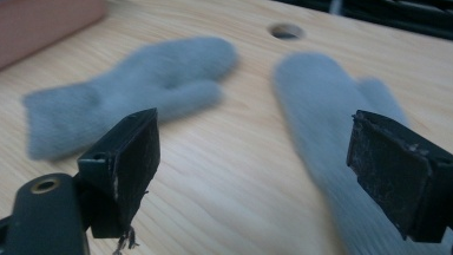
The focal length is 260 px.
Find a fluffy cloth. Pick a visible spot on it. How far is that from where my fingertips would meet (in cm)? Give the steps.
Where the fingertips would meet: at (248, 128), depth ~ 11.2 cm
Fluffy cloth: at (163, 78), depth ~ 26.7 cm
Forward = object depth - fingertip depth = 26.7 - 11.2 = 15.5 cm
Right of the fingertips ~ -7.6 cm
Down from the fingertips ~ -4.2 cm
Total distance = sqrt(forward**2 + right**2 + down**2) = sqrt(15.5**2 + (-7.6)**2 + (-4.2)**2) = 17.8 cm
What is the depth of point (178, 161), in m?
0.22
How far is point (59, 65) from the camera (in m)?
0.33
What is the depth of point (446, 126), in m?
0.24
